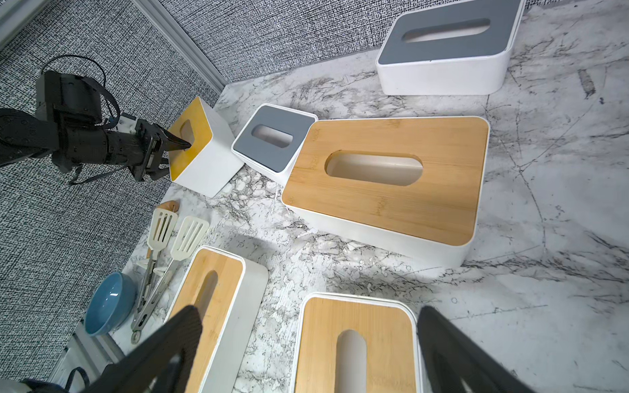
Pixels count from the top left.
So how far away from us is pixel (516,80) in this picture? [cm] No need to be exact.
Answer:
33 cm.
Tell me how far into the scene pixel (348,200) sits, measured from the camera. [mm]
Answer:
253 mm.
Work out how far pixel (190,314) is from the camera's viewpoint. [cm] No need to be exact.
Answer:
9 cm.
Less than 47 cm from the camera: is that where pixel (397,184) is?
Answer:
Yes.
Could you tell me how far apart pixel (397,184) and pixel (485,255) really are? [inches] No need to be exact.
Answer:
5 in.
